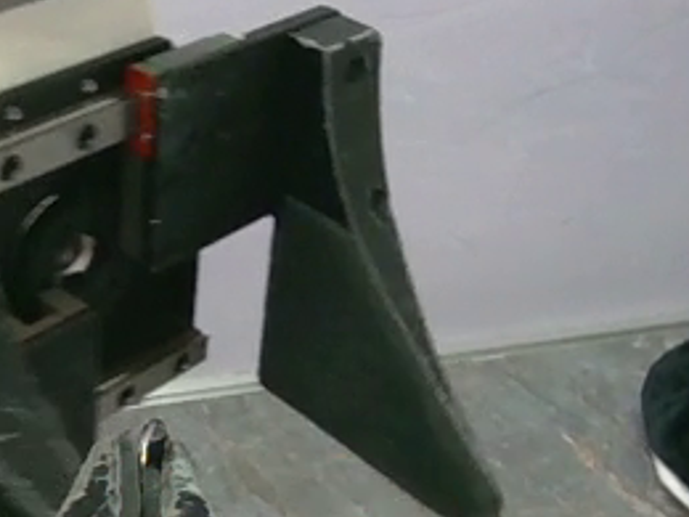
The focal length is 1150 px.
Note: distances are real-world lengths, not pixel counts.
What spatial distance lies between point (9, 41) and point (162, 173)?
0.149 feet

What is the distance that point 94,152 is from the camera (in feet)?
0.805

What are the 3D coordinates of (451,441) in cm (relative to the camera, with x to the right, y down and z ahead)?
(2.4, 4.3, 27.4)

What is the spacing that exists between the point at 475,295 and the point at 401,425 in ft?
1.871

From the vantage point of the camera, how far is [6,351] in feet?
0.652

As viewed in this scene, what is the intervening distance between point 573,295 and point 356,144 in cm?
61.9

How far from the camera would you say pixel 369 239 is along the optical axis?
272 millimetres

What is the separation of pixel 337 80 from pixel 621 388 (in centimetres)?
52.1

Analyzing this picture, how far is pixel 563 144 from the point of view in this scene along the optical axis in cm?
80.1

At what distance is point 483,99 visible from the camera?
0.770 m

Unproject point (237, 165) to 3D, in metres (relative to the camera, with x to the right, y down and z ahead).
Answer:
(-0.025, -0.021, 0.264)

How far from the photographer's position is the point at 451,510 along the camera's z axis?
0.920ft

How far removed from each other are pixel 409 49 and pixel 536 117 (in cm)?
10.4

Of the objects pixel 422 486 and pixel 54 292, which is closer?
pixel 54 292

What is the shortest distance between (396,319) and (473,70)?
509 mm

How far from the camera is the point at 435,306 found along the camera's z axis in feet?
2.759

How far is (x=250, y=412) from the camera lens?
717 mm

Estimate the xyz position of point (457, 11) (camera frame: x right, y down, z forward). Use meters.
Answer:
(0.065, -0.151, 0.738)

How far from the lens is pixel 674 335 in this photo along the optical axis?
792 mm
